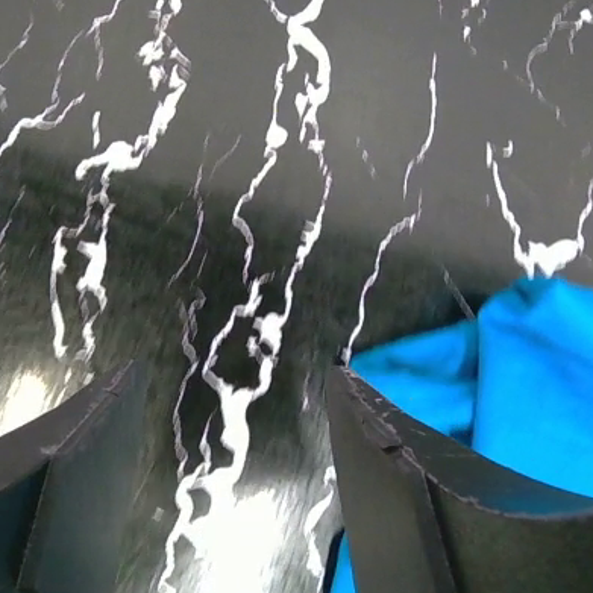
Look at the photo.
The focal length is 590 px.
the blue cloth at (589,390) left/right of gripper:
right
